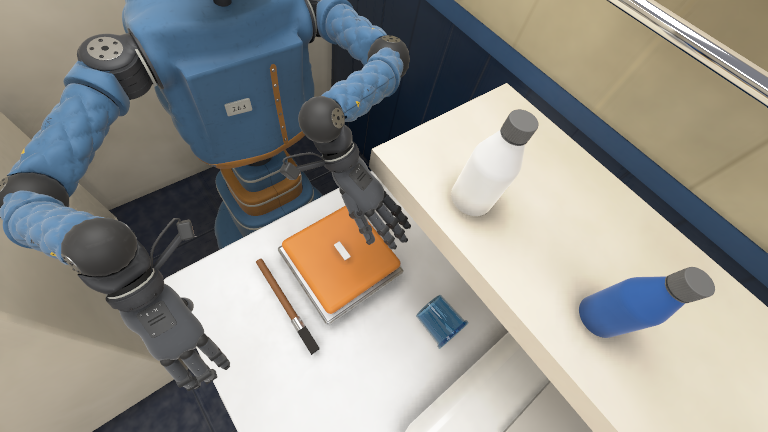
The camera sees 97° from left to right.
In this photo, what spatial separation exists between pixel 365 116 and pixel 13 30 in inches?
53.70

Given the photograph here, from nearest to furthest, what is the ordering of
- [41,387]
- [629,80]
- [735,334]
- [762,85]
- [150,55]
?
[762,85] → [735,334] → [150,55] → [629,80] → [41,387]

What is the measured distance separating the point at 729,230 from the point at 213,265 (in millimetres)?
1249

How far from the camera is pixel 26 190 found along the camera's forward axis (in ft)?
1.795

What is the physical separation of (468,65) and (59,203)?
115.4 centimetres

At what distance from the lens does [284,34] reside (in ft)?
2.784

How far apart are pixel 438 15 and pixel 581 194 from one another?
2.945 ft

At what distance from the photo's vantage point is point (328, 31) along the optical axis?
858 millimetres

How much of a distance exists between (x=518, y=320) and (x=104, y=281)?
54.0 cm

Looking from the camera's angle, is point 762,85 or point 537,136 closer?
point 762,85

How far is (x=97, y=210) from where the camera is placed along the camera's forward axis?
1525 millimetres

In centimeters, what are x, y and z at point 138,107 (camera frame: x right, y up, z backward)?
(-105.7, 46.7, -147.8)

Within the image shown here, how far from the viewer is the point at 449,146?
621 mm

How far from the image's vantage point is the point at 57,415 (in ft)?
3.466

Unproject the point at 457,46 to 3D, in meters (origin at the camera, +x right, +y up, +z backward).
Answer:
(0.256, 0.590, -1.194)

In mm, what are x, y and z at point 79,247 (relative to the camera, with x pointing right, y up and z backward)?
(-346, -36, -390)

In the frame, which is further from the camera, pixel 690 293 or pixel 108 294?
pixel 108 294

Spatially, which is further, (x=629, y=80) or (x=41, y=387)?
(x=41, y=387)

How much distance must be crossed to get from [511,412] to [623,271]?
381mm

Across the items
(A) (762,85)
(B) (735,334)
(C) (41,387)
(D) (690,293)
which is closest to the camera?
(D) (690,293)

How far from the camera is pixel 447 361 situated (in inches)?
32.74

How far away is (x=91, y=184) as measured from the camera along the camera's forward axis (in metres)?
1.615

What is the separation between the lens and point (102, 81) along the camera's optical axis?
659 mm
